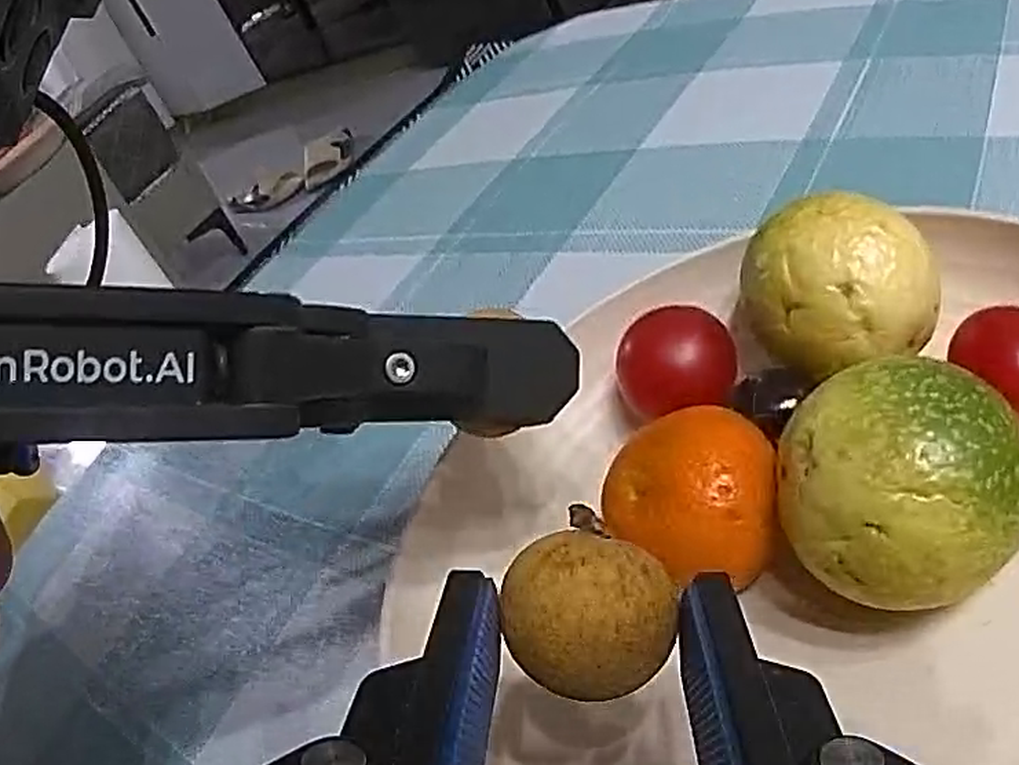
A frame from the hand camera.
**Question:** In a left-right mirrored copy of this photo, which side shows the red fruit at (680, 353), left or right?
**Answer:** left

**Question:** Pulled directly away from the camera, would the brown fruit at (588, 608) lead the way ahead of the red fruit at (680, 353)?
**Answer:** no

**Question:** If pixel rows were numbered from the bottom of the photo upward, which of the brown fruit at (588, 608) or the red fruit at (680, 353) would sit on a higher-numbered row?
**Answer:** the red fruit

